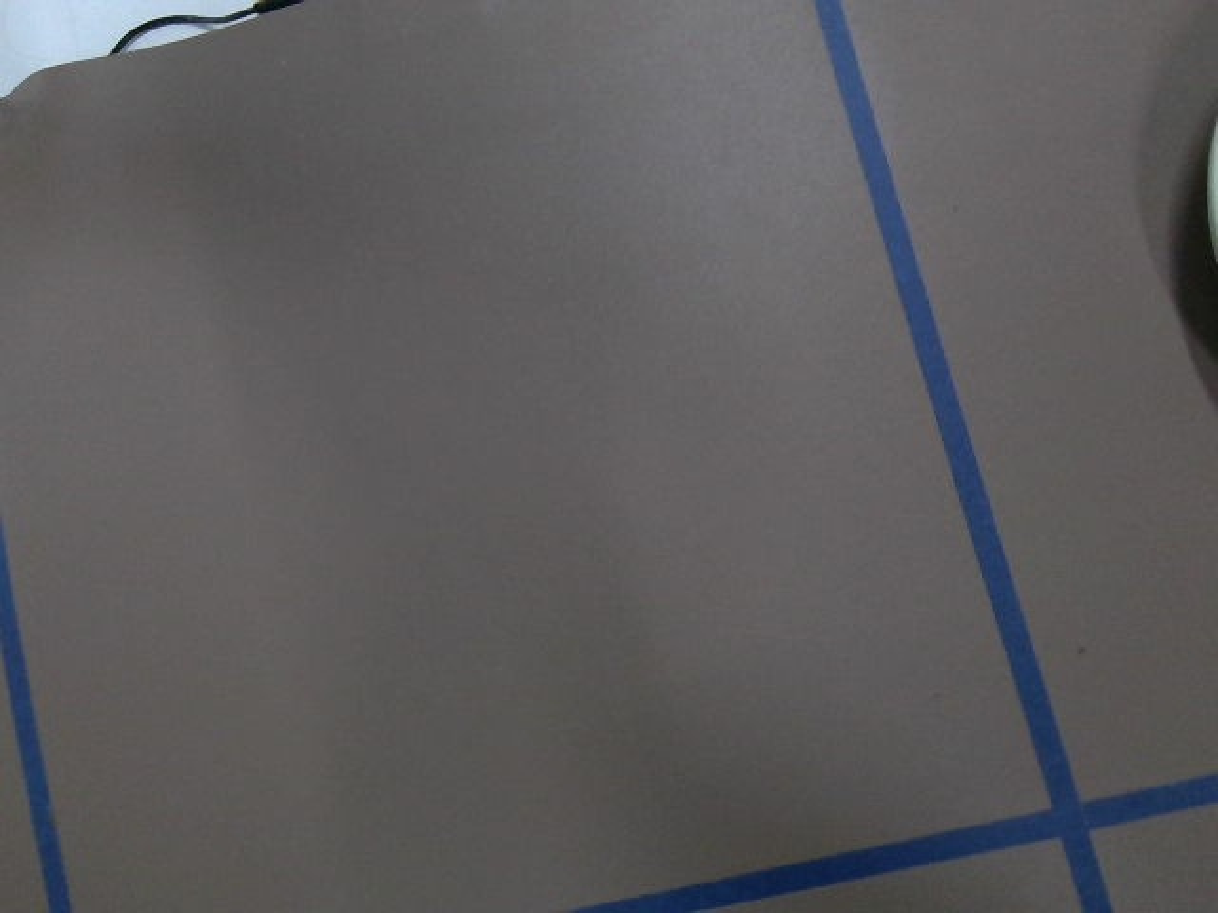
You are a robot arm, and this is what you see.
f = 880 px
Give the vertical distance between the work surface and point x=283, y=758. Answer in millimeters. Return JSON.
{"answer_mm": 0}
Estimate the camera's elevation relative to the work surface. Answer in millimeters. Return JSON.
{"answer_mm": 349}
